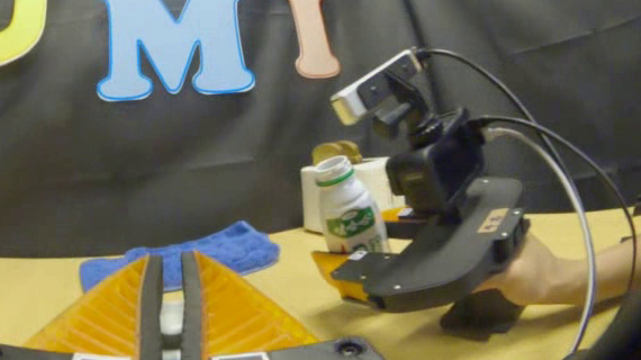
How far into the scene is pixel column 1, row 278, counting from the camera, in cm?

About 45.4cm.

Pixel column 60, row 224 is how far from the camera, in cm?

About 60.2cm.

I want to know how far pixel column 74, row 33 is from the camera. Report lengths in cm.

About 56.1cm.

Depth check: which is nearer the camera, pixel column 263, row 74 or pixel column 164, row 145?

Pixel column 164, row 145.

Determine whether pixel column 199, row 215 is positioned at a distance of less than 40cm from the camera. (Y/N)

N.

